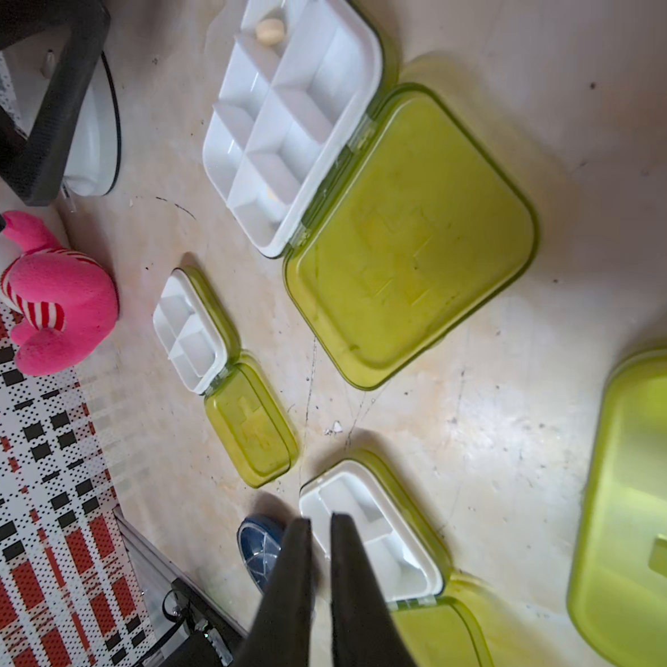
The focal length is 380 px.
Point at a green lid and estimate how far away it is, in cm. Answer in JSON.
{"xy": [420, 238], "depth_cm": 14.0}
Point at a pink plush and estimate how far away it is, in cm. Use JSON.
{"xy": [62, 292], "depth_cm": 30.9}
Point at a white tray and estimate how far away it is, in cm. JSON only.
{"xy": [299, 88], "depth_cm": 13.9}
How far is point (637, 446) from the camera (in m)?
0.10
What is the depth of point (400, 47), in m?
0.13
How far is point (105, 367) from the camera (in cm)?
44.9
